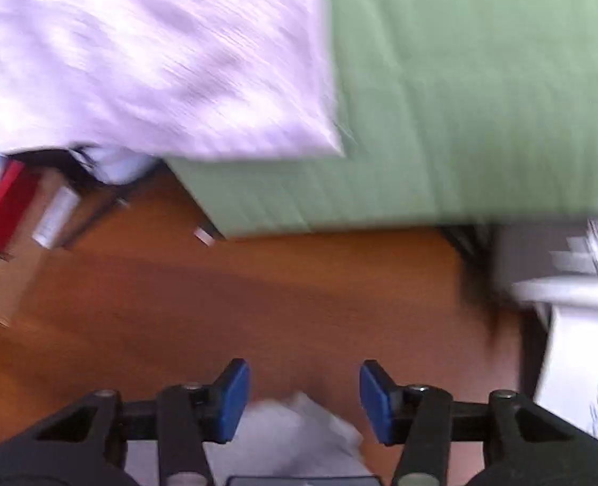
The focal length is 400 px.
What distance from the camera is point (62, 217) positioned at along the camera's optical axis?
359 mm

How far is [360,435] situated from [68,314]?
0.26 meters

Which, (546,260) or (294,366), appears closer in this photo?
(546,260)

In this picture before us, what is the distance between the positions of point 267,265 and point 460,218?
129 mm

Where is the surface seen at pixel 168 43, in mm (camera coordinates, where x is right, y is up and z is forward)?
(-58, 89, 156)

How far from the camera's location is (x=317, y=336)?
0.763 ft

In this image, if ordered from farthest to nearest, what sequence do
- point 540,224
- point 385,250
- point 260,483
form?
point 385,250 > point 540,224 > point 260,483

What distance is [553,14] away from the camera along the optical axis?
0.11m

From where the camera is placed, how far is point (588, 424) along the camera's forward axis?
157 millimetres

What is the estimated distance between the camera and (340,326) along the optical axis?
0.23m

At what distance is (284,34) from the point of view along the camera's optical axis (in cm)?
14.4

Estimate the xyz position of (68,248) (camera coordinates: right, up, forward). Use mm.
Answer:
(-222, -1, 341)

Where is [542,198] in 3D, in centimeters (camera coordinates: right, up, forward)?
(12.6, 2.6, 17.9)

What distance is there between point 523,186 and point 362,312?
0.12m

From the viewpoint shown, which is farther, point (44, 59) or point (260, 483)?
point (44, 59)

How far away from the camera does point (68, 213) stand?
14.38 inches

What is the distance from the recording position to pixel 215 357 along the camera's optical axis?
0.24 m

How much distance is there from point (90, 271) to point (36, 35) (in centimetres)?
20.9

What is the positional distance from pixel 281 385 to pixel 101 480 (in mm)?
179

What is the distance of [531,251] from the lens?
0.18 meters

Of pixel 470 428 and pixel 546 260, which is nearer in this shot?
pixel 470 428

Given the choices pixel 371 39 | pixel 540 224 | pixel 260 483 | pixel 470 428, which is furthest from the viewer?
pixel 540 224

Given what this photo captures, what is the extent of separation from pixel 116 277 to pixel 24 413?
0.15 meters
